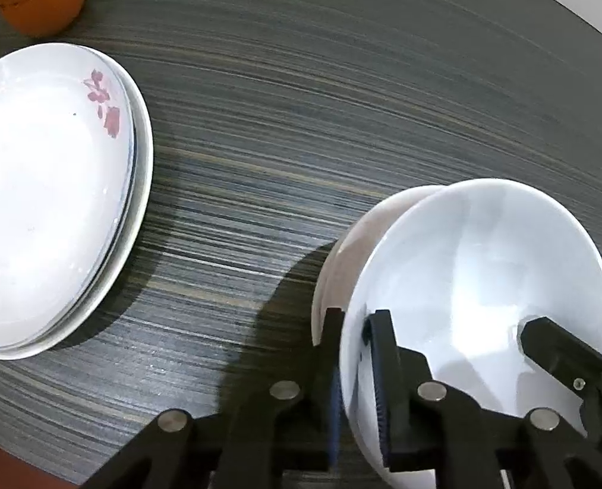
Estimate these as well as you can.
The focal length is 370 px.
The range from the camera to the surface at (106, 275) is 0.149 metres.
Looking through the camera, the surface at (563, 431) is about 0.054 metres away.
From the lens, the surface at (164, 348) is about 0.179 metres away.
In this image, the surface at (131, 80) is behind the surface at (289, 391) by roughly 0.090 metres.
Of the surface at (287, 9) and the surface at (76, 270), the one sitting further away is the surface at (287, 9).
